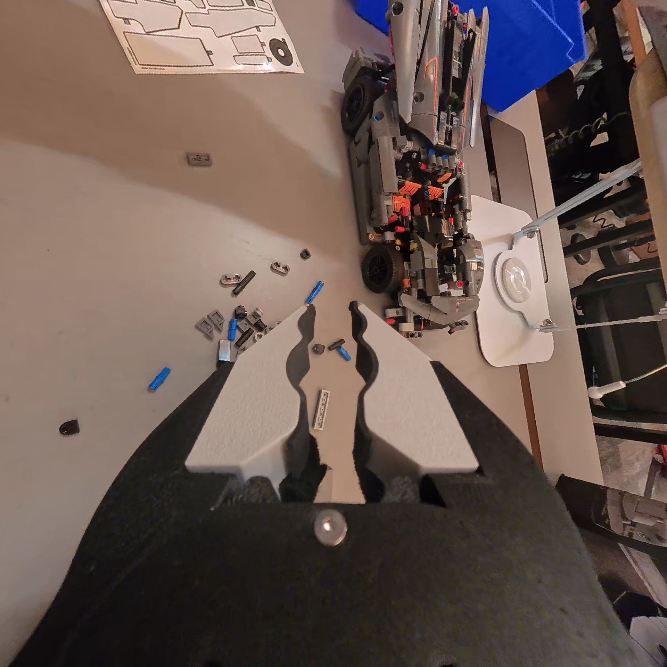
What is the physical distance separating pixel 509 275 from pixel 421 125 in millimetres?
228

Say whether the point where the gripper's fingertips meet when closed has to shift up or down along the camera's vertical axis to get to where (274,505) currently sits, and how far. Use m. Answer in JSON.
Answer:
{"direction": "down", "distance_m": 0.047}

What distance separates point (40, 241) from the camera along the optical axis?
0.17 meters

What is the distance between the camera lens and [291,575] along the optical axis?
0.04 metres

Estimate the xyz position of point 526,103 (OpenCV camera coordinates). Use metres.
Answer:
(0.333, -0.397, 0.482)

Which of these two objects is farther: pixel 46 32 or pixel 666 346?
pixel 666 346

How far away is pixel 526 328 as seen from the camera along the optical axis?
388mm

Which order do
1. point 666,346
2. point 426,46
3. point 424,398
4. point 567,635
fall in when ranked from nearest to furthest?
point 567,635, point 424,398, point 426,46, point 666,346

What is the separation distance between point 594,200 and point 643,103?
5.939 feet

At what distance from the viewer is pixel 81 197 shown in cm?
18.0

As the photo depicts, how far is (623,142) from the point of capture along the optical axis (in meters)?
1.28

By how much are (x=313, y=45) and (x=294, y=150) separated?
126 millimetres

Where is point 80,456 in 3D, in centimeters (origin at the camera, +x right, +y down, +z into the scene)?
(-14.8, 7.2, 16.4)

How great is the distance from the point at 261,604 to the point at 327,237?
0.26 m

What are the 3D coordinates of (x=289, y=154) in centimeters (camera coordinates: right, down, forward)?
(-4.0, -16.2, 25.4)

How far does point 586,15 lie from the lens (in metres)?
1.43

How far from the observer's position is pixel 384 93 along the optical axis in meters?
0.25

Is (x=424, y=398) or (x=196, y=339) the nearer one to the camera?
(x=424, y=398)

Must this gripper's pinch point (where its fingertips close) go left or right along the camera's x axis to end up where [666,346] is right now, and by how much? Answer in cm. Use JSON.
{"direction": "right", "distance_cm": 102.7}

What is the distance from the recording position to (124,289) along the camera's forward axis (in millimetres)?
184

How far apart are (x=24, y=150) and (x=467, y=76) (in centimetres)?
32.9

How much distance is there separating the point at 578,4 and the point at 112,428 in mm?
685

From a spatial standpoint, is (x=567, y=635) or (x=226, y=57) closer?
(x=567, y=635)

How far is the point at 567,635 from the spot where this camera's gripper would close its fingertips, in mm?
131

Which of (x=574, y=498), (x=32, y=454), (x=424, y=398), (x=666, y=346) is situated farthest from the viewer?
(x=666, y=346)

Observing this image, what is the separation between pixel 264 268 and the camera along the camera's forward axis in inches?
9.05

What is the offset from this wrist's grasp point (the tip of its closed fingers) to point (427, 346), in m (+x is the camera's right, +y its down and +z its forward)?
(0.101, 0.029, 0.150)
